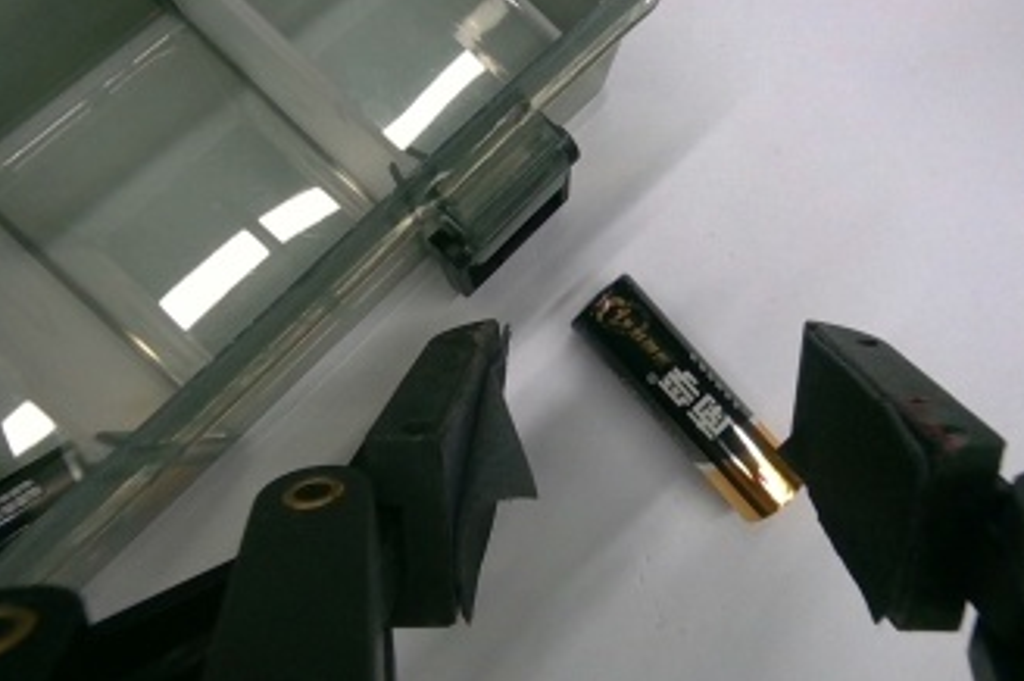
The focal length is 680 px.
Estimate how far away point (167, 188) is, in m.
0.118
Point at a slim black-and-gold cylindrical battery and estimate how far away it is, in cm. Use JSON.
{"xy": [644, 351], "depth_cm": 11.6}
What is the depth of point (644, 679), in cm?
12.3
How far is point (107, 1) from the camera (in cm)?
10.8
